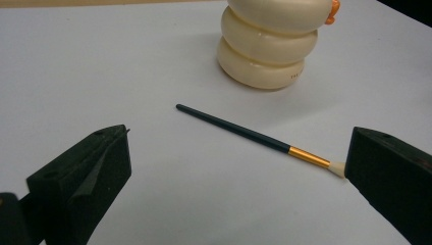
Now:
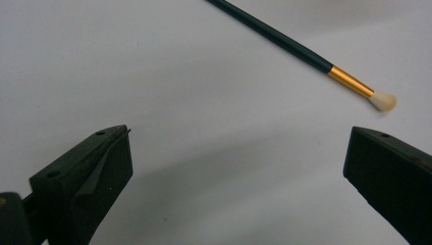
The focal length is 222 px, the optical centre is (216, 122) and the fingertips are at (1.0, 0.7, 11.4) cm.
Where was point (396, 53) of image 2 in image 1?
[339, 131]
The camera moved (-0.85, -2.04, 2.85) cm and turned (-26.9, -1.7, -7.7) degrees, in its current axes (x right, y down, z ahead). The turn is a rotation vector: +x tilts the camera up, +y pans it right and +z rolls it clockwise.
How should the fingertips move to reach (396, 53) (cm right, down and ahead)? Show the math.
Same point in image 1: (339, 131)
Lens distortion: small
Without the rotation = (339, 131) rotated by (26.9, 1.7, 7.7) degrees = (363, 40)
Shift in x = 363 - 396 = -33 px
Pixels from centre = 363 - 216 = 147 px
Depth = (focal length * move right - pixels from centre * move ahead) / shift = (222 * (-0.85) - 147 * 2.85) / (-33) = (-188.7 - 418.95) / (-33) = -607.65 / (-33) = 18.4 cm
Right of the camera ~ 15.2 cm
Down from the camera ~ -5.8 cm
Offset = (right, down, depth) - fingertips = (15.2, -5.8, 18.4) - (1.0, 0.7, 11.4) = (14.2, -6.5, 7.0) cm
Between the fingers? no
